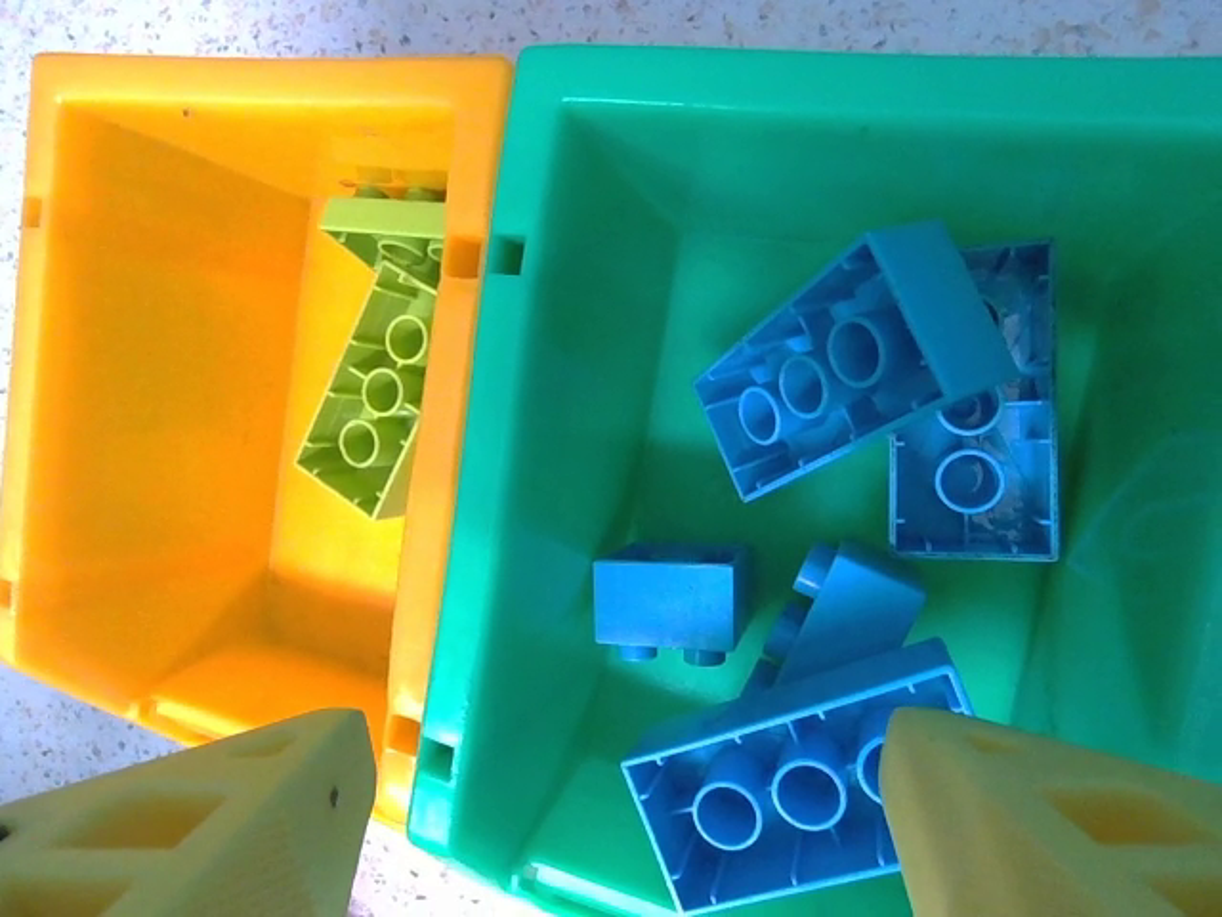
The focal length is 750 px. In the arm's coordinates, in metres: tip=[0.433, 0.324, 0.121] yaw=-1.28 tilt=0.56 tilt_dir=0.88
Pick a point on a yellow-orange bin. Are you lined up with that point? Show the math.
Yellow-orange bin: at (115, 287)
Going straight down, the gripper lands at: (732, 625)
Gap right in the picture ≈ -0.144 m
Gap up in the picture ≈ 0.079 m
Picture right, in the arm's axes = (cos(yaw), sin(yaw)) = (cos(-1.28), sin(-1.28)) = (0.287, -0.958)
Picture up, in the arm's axes = (-sin(yaw), cos(yaw)) = (0.958, 0.287)
Move = gap right × picture right + gap up × picture up = -0.144 × (0.287, -0.958) + 0.079 × (0.958, 0.287) = (0.034, 0.161) m
Target = tip + move = (0.433, 0.324) + (0.034, 0.161) = (0.467, 0.485) m
Length of the move = √(0.034² + 0.161²) = 0.165 m
Lined up (within 0.02 m)? 0.165 ≥ 0.02, so no
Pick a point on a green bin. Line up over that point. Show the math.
Green bin: at (573, 191)
Going straight down, the gripper lands at: (732, 625)
Gap right in the picture ≈ -0.019 m
Gap up in the picture ≈ 0.082 m
Picture right, in the arm's axes = (cos(yaw), sin(yaw)) = (cos(-1.28), sin(-1.28)) = (0.287, -0.958)
Picture up, in the arm's axes = (-sin(yaw), cos(yaw)) = (0.958, 0.287)
Move = gap right × picture right + gap up × picture up = -0.019 × (0.287, -0.958) + 0.082 × (0.958, 0.287) = (0.073, 0.042) m
Target = tip + move = (0.433, 0.324) + (0.073, 0.042) = (0.506, 0.366) m
Length of the move = √(0.073² + 0.042²) = 0.084 m
Lined up to begin with (within 0.02 m)? 0.084 ≥ 0.02, so no
